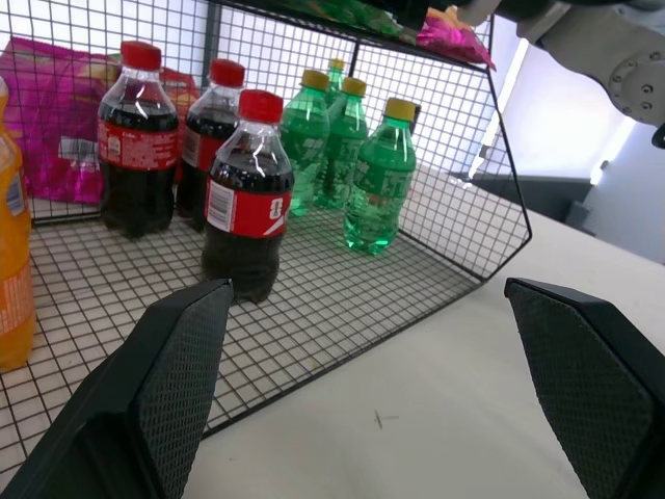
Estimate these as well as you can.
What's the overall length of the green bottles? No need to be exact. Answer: 16 centimetres
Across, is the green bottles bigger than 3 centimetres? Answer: yes
